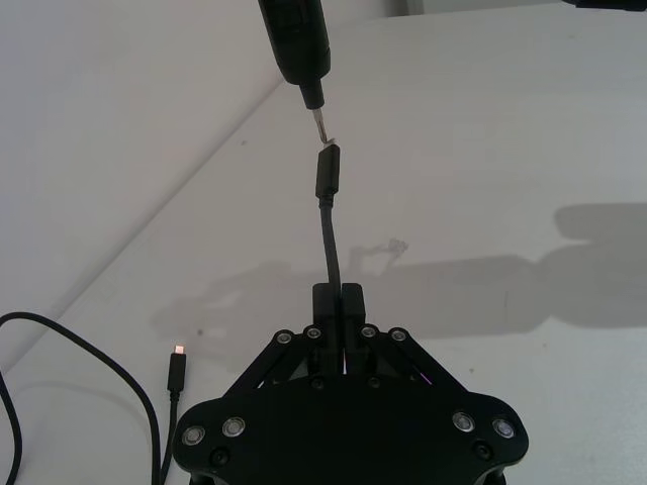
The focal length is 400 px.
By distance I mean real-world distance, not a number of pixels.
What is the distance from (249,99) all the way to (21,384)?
0.470 m

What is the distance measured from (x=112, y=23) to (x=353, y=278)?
376 mm

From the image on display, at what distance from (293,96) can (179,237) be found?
294mm

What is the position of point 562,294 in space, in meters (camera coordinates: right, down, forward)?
(0.168, 0.035, 0.275)

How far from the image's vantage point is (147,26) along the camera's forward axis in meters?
0.457

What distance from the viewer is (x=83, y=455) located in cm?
29.5

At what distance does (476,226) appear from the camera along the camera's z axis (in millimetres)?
332

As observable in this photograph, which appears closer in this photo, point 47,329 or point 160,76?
point 47,329

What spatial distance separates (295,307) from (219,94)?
38.3cm

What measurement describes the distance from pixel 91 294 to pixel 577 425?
1.437 ft

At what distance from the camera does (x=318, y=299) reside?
0.522ft

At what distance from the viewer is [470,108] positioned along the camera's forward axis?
0.447 metres

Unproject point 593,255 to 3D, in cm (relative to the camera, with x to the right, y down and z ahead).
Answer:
(19.7, 0.8, 28.6)

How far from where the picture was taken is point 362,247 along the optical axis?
0.354m

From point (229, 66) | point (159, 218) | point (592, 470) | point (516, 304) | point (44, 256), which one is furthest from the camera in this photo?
point (229, 66)

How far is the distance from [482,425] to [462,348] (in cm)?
18.4

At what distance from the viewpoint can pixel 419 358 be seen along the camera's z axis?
135mm

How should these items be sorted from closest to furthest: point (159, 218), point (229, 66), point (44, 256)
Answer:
1. point (44, 256)
2. point (159, 218)
3. point (229, 66)

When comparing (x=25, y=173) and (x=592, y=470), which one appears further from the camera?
(x=25, y=173)

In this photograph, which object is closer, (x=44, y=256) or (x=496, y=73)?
(x=44, y=256)

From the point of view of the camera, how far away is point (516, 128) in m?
0.402

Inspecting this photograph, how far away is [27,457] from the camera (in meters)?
0.305

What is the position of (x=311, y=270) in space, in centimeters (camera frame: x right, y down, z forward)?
(-0.9, 2.3, 35.4)
